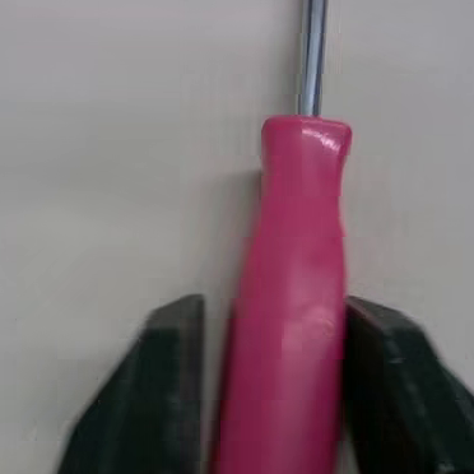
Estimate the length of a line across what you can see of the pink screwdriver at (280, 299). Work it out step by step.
Physical span ≈ 1.9 cm
Edge pixels: (237, 295), (344, 306)
Span in the image = sqrt((344 - 237)^2 + (306 - 295)^2) = 108 px
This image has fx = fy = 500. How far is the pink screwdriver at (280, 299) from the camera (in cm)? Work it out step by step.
Distance from the camera = focal length * physical span / span in the image = 500 * 1.9 / 108 = 8.8 cm
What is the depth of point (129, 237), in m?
0.104
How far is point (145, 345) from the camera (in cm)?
7.2
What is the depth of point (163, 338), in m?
0.073
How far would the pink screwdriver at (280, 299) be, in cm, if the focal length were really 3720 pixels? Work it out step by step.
Distance from the camera = focal length * physical span / span in the image = 3720 * 1.9 / 108 = 65.4 cm
